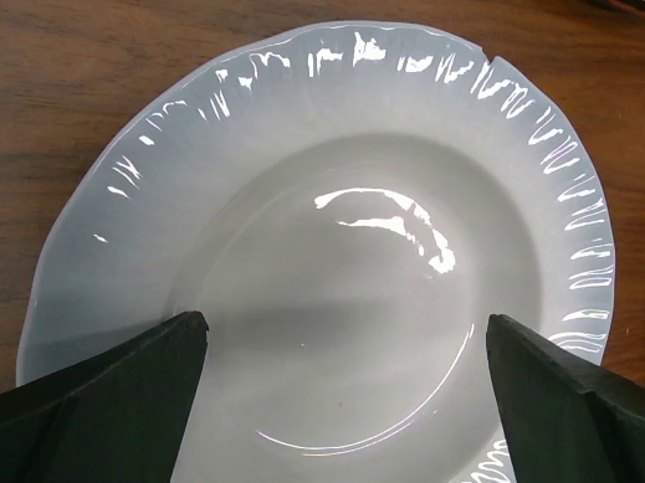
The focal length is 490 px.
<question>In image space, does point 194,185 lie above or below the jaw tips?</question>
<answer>above</answer>
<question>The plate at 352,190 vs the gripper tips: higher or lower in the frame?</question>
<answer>higher</answer>
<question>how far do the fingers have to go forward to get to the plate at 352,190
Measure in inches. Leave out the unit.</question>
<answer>2.1</answer>
